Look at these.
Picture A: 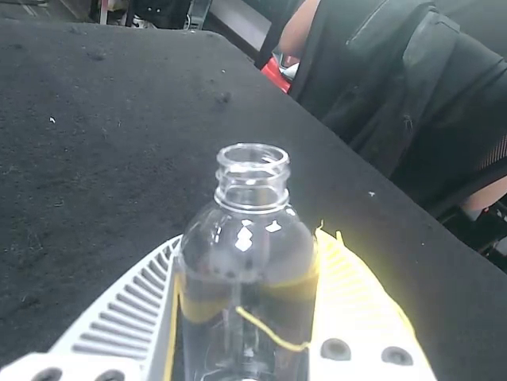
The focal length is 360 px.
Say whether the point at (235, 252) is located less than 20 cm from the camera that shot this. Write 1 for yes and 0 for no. 1
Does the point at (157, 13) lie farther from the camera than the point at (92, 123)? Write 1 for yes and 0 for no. 1
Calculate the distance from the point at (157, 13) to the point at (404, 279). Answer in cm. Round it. 146 cm
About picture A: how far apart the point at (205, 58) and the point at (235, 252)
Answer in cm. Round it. 41 cm
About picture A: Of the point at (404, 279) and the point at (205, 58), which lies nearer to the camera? The point at (404, 279)
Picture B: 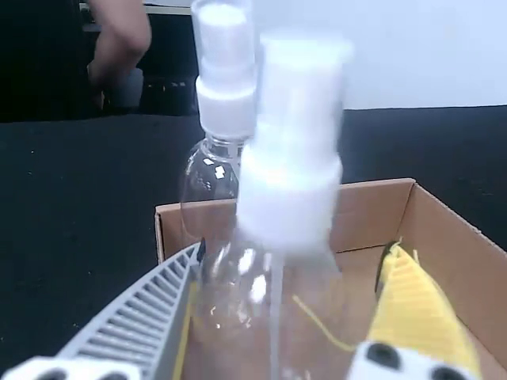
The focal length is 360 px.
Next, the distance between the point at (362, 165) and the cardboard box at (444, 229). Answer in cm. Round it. 18 cm
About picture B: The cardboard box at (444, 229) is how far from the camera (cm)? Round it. 21 cm
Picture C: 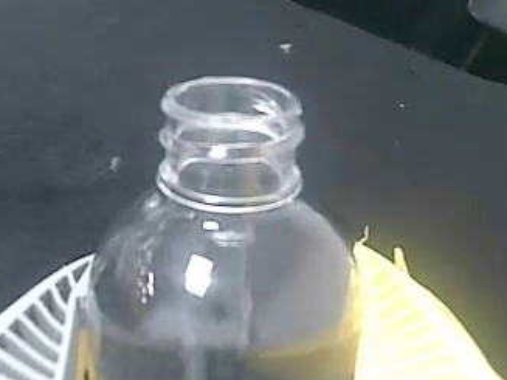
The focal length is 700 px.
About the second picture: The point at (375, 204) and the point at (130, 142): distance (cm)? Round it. 26 cm
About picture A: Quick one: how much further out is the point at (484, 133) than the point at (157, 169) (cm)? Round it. 24 cm
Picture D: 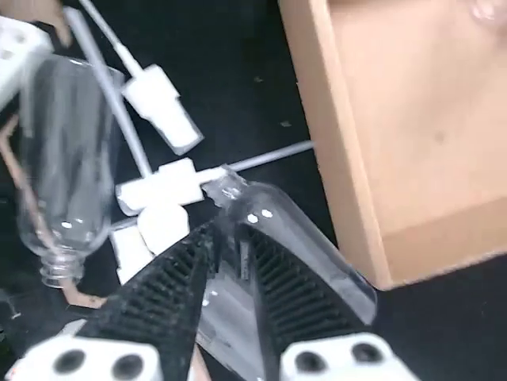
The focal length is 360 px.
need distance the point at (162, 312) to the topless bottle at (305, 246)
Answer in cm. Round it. 12 cm
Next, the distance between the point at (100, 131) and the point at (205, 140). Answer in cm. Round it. 5 cm
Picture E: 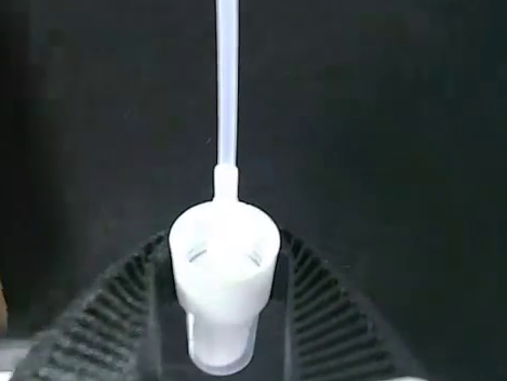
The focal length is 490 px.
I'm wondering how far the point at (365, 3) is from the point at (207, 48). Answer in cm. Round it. 8 cm
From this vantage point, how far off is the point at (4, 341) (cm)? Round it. 21 cm
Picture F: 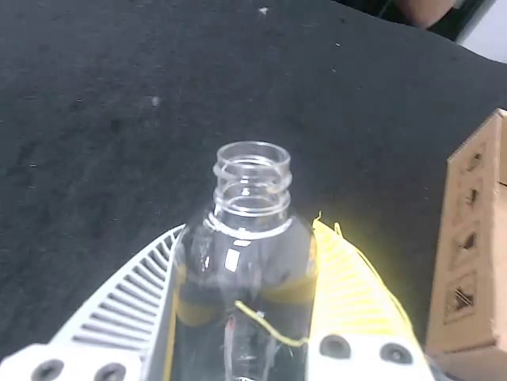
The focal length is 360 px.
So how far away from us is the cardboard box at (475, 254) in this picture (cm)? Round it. 18 cm
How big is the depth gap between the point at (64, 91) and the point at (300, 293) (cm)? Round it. 16 cm
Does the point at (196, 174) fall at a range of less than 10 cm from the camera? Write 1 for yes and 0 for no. 0
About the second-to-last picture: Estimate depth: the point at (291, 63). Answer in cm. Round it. 22 cm
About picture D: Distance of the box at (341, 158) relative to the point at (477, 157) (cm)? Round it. 12 cm
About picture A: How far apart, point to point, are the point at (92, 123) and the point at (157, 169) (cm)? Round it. 7 cm
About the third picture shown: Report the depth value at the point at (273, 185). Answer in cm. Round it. 10 cm
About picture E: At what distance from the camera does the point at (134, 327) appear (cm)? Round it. 10 cm
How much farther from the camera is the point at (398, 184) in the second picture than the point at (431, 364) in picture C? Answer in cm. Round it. 12 cm
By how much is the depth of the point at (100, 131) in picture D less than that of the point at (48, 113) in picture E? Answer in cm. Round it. 4 cm
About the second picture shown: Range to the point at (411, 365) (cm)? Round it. 7 cm
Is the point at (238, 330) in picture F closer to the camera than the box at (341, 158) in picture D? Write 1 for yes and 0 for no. 1
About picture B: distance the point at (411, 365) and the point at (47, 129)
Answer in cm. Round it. 40 cm
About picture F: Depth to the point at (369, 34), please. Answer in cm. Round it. 37 cm
